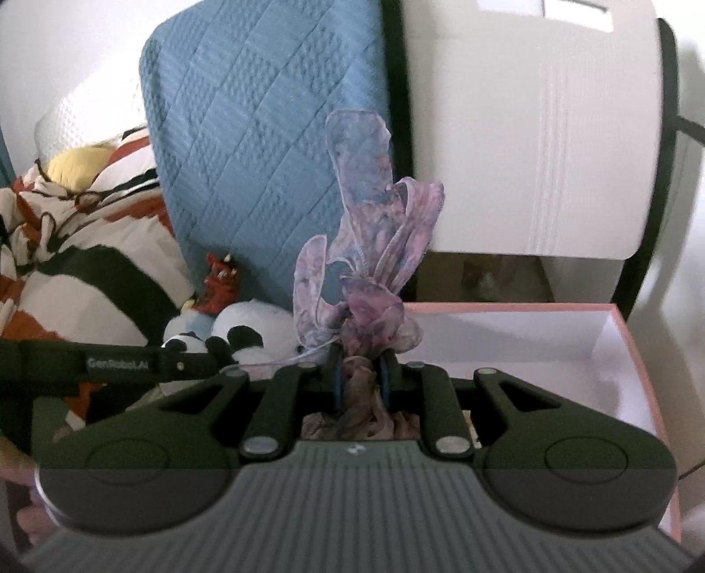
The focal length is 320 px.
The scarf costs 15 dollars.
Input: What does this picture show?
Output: A black gripper holds a bunched pink and purple cloth in front of an open white box with a pink rim, with soft toys, a blue quilted panel and striped bedding behind.
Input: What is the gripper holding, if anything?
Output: A pink and purple patterned cloth
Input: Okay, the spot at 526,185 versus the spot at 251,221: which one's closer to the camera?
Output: the spot at 526,185
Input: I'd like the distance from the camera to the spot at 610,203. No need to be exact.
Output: approx. 26 cm
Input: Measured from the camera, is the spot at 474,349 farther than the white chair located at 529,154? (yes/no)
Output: yes
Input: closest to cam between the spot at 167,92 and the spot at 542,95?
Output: the spot at 542,95
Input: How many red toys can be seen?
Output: One
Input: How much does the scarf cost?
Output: The scarf costs 15 dollars.
